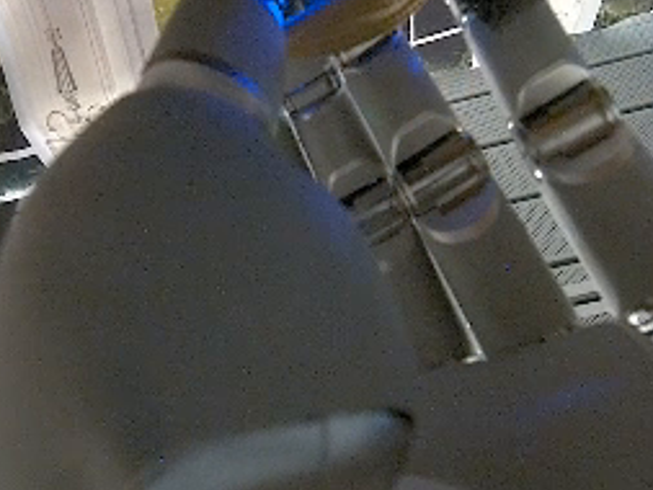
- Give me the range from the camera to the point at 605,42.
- The range from the camera to the point at 605,42 is 72.6 in.
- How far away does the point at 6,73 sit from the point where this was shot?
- The point at 6,73 sits 24.6 in from the camera.
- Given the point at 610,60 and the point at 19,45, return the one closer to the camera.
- The nearer to the camera, of the point at 610,60 and the point at 19,45, is the point at 19,45.
